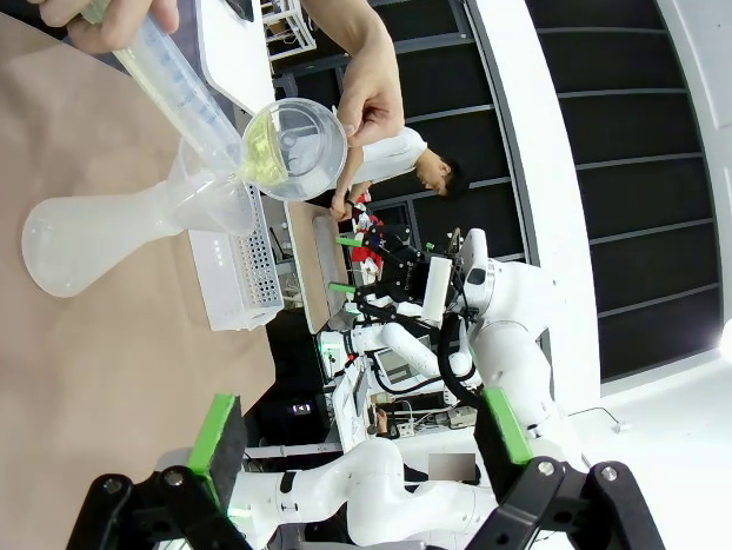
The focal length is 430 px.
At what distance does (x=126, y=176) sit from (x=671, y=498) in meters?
3.970

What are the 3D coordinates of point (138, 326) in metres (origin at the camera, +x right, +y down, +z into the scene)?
(-0.292, 0.065, 0.491)

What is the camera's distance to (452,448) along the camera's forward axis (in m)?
4.076

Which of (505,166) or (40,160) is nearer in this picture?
(40,160)

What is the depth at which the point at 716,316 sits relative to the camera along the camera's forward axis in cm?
397.3

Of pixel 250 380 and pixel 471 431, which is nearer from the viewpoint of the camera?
pixel 250 380

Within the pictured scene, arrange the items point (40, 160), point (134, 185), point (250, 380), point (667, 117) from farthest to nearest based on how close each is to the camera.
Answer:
point (667, 117)
point (250, 380)
point (134, 185)
point (40, 160)

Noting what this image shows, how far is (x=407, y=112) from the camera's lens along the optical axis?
464.1cm

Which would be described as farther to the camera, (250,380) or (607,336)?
(607,336)

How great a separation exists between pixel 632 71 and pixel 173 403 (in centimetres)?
545.2

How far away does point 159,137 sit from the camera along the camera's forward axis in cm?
61.1

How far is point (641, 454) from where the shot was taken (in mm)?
3155

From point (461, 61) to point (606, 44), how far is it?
181.2cm

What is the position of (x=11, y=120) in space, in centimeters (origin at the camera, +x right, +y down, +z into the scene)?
(-35.6, -15.8, 30.0)

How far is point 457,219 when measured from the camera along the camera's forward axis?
4.610 meters

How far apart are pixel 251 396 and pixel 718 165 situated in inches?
211.21

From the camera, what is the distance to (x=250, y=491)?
0.744 m

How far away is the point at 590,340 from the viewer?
4.238 m

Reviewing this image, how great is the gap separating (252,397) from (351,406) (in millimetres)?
1349

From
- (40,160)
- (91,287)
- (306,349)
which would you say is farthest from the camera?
(306,349)

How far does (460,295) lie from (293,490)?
19.65 inches

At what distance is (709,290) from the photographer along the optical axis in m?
3.971

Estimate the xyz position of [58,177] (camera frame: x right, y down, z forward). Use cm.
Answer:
(-33.8, -11.0, 37.5)
